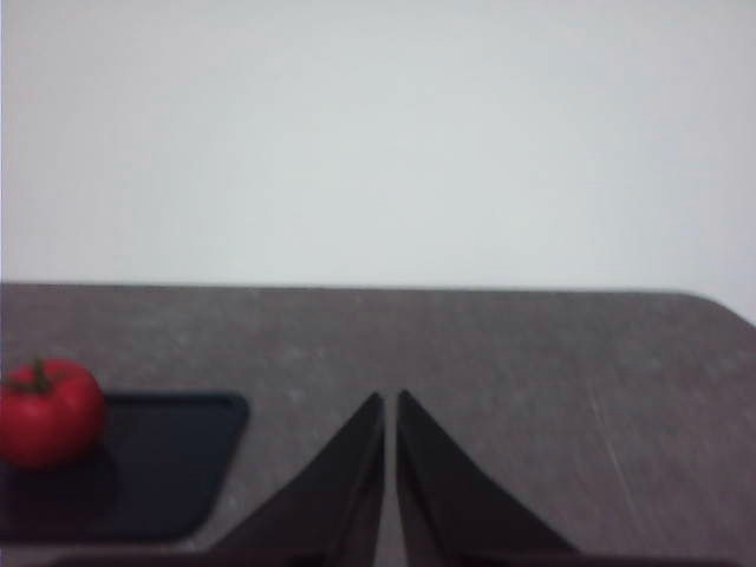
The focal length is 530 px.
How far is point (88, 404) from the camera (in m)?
0.386
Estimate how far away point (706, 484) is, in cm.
40.4
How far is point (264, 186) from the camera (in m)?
0.691
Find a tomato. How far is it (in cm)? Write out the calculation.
Location: (51, 398)
Edges: (52, 359), (52, 466)
Apparent size = 466 - 359 = 107 px
Actual size ≈ 7.6 cm
Distance = focal length * actual size / apparent size = 530 * 7.6 / 107 = 37.6 cm
